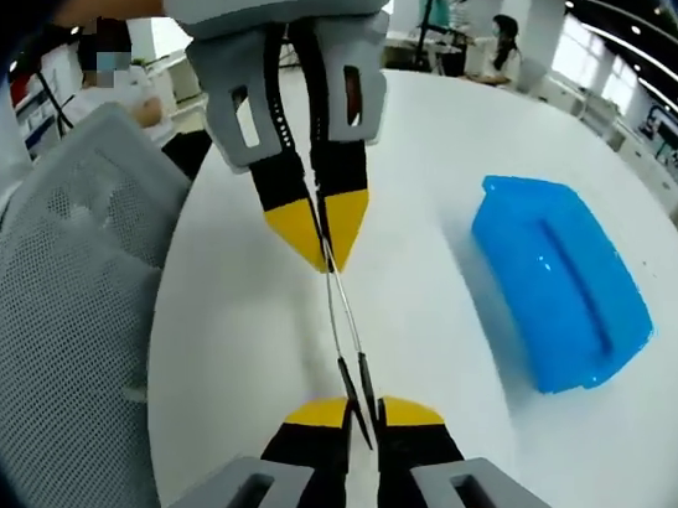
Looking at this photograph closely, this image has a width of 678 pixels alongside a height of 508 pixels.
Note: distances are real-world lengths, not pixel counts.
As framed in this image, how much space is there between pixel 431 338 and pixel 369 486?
0.098 m

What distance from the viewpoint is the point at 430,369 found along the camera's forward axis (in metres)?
0.139

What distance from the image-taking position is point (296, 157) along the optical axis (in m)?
0.109

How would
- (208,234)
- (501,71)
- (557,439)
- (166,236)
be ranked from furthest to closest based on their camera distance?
(501,71) > (166,236) > (208,234) > (557,439)

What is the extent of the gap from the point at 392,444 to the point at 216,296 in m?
0.155

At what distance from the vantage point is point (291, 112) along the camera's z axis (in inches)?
14.28

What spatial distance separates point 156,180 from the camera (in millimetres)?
226

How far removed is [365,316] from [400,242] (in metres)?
0.069

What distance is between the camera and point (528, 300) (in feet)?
0.447

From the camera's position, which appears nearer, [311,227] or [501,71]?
[311,227]

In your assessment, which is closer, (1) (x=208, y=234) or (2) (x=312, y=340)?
(2) (x=312, y=340)

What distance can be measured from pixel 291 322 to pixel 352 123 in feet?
0.396

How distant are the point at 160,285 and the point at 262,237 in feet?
0.320

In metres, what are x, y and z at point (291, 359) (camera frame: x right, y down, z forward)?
(-0.029, 0.063, 0.146)

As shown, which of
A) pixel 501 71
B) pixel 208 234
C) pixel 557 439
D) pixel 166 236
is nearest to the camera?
pixel 557 439

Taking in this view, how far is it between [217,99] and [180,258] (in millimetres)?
154

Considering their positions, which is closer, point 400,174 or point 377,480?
point 377,480

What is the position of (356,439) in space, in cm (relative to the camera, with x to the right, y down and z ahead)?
(0.7, 10.0, 11.7)

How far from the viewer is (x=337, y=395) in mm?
132

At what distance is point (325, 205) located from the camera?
0.388 ft

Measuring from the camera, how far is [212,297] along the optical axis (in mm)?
173

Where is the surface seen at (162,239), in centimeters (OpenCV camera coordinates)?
(-18.8, -1.9, 23.4)

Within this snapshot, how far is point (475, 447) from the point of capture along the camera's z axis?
105 millimetres
